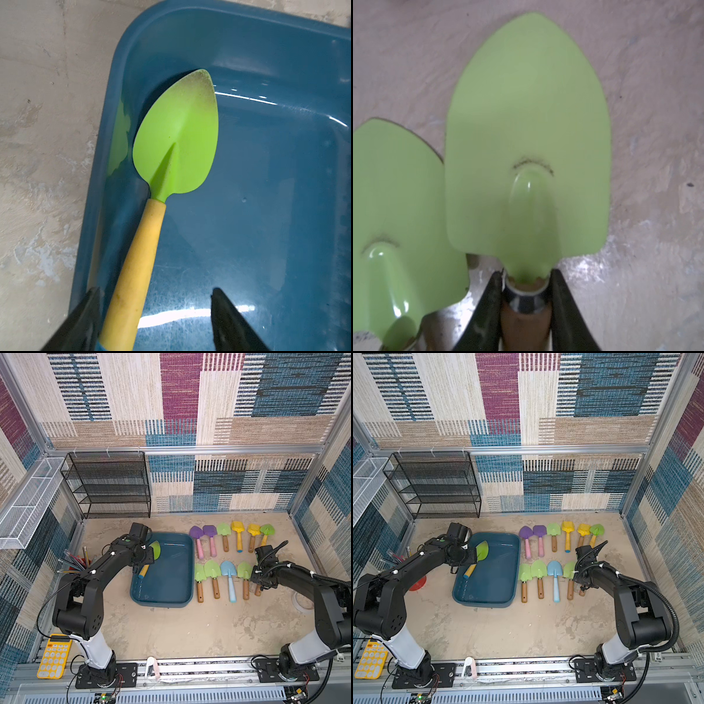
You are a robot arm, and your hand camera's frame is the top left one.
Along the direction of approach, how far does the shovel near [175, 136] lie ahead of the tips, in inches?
Around 3.8in to go.

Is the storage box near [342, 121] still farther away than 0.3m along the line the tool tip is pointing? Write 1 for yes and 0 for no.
0

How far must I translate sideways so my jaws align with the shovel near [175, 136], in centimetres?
1.4cm right.

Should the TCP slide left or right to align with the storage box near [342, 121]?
For the storage box near [342, 121], it's right.

